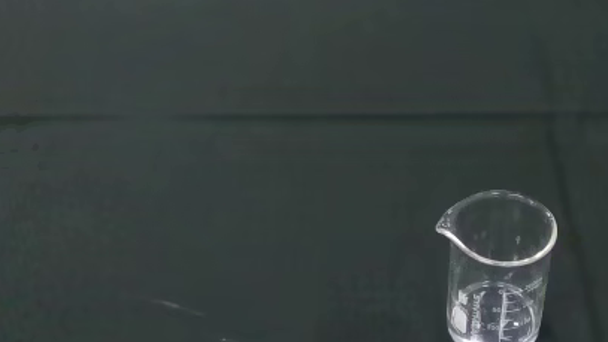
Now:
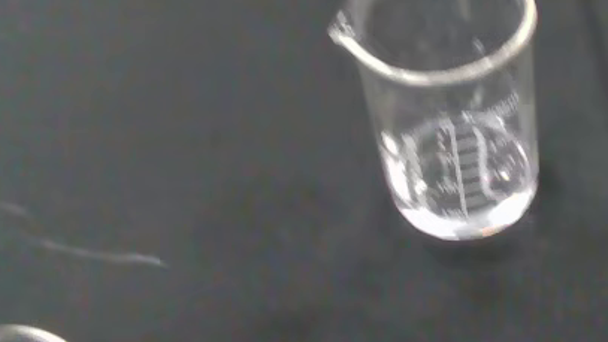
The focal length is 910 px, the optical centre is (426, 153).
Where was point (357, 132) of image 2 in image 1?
[423, 283]
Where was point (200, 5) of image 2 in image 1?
[307, 180]
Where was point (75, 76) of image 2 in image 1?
[222, 221]
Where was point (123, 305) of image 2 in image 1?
out of view
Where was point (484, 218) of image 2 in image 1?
out of view
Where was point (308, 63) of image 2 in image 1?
[386, 232]
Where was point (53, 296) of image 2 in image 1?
out of view
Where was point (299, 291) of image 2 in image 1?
out of view
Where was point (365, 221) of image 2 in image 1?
out of view
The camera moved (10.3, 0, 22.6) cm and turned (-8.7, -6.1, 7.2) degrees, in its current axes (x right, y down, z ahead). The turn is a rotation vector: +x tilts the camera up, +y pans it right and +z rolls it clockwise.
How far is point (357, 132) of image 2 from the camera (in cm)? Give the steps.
Same point in image 1: (423, 283)
Lens distortion: small
Without the rotation = (423, 283) rotated by (8.7, 6.1, -7.2) degrees = (527, 138)
Parallax in x = 527 - 357 = 170 px
Pixels from centre = 527 - 426 = 101 px
Depth = (focal length · move right - pixels from centre · move ahead) / parallax = (910 · 10.3 - 101 · 22.6) / 170 = (9373 - 2282.6) / 170 = 7090.4 / 170 = 41.7 cm
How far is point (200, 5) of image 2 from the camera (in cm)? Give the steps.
Same point in image 1: (307, 180)
Lens distortion: small
Without the rotation = (307, 180) rotated by (8.7, 6.1, -7.2) degrees = (400, 50)
Parallax in x = 400 - 200 = 200 px
Pixels from centre = 400 - 426 = -26 px
Depth = (focal length · move right - pixels from centre · move ahead) / parallax = (910 · 10.3 - (-26) · 22.6) / 200 = (9373 - (-587.6)) / 200 = 9960.6 / 200 = 49.8 cm
